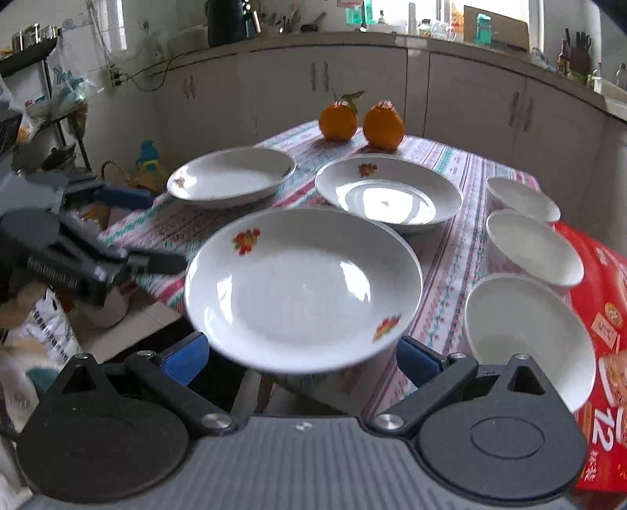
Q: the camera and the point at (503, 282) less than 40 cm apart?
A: Yes.
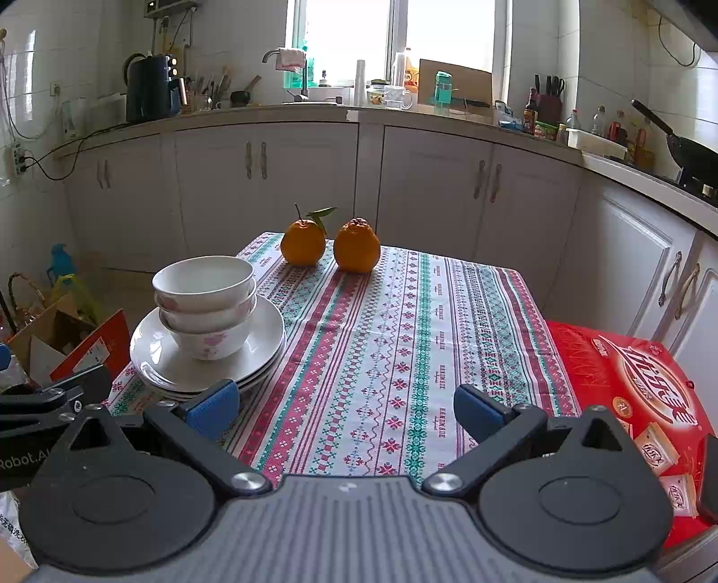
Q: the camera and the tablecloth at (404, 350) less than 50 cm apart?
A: Yes.
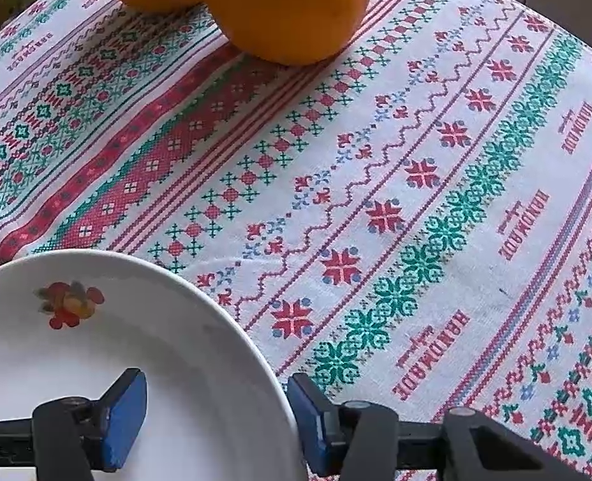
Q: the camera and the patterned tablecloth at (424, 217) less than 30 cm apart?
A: Yes.
